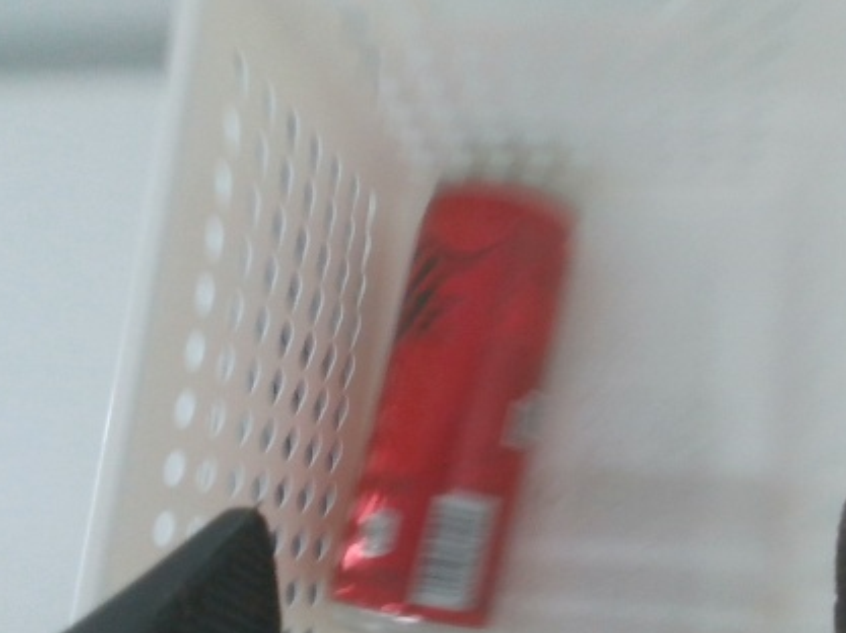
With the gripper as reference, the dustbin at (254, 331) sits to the left.
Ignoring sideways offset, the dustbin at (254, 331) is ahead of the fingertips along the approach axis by 14.0 centimeters.
